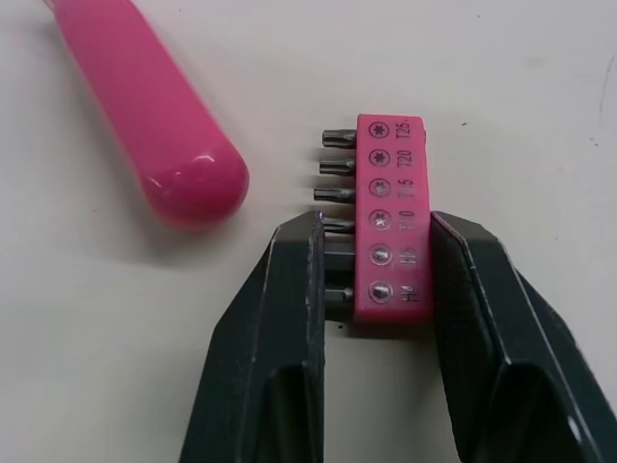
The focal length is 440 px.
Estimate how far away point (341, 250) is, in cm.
9.1
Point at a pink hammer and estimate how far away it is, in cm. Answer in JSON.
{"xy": [192, 171], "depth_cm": 8.8}
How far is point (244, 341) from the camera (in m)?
0.062
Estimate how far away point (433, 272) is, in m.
0.089
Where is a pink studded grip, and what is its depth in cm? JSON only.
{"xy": [392, 279], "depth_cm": 8.7}
